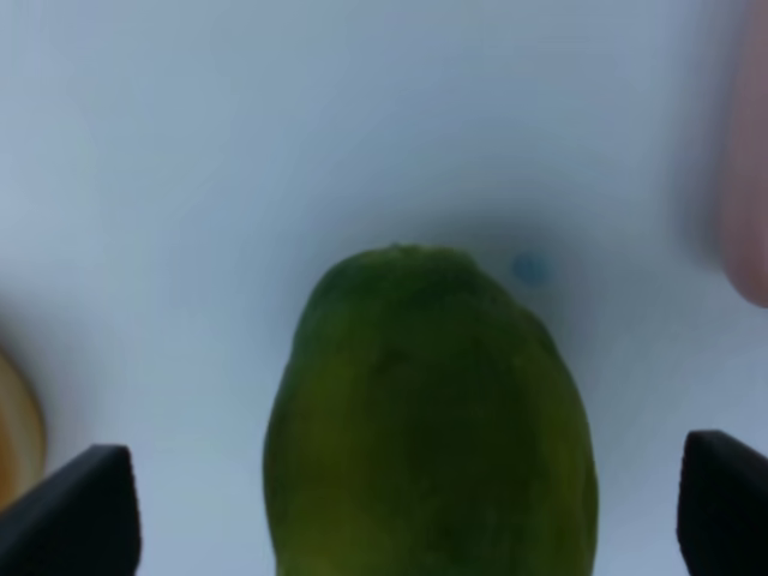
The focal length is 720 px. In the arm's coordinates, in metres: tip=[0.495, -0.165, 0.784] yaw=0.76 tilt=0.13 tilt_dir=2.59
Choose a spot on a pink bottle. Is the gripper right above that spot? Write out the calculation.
Pink bottle: at (750, 180)
Spot straight below the gripper: (410, 479)
Gap right in the picture ≈ 0.070 m
Gap up in the picture ≈ 0.043 m
Picture right, in the arm's axes = (cos(yaw), sin(yaw)) = (cos(0.76), sin(0.76)) = (0.725, 0.689)
Picture up, in the arm's axes = (-sin(yaw), cos(yaw)) = (-0.689, 0.725)
Move = gap right * picture right + gap up * picture up = 0.070 * (0.725, 0.689) + 0.043 * (-0.689, 0.725) = (0.021, 0.079) m
New position = tip + move = (0.495, -0.165) + (0.021, 0.079) = (0.516, -0.086) m
Length of the move = sqrt(0.021^2 + 0.079^2) = 0.082 m
Lined up (within 0.02 m)? 0.082 >= 0.02, so no
